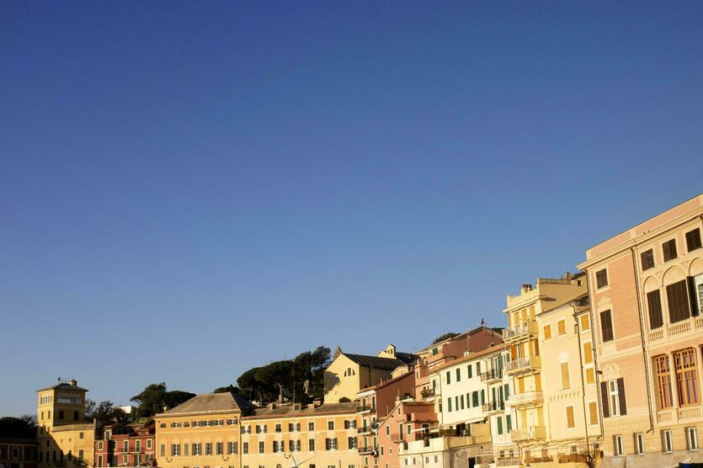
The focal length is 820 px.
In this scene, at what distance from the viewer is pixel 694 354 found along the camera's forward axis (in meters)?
47.9

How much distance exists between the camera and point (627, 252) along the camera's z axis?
176 ft

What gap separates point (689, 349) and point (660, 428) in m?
5.03

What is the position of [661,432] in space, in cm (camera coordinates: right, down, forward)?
(1781, 1157, 4955)

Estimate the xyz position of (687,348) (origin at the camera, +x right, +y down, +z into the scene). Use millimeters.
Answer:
(18644, 6490, 48420)

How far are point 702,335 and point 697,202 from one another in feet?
23.9

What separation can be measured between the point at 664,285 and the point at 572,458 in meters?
16.4

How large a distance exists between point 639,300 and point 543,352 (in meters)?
15.9

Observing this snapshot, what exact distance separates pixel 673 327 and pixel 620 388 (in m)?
6.49

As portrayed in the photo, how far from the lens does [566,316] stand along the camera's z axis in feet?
210

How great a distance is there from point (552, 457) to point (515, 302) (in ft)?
46.9

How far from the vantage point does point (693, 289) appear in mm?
48504

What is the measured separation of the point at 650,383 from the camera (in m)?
51.1

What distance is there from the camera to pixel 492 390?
256 ft

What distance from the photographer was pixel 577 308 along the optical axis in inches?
2455

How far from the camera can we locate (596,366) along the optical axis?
5639 cm

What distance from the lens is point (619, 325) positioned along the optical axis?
54268 mm

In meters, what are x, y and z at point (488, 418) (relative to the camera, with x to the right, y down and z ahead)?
(12.75, 17.43, 78.49)
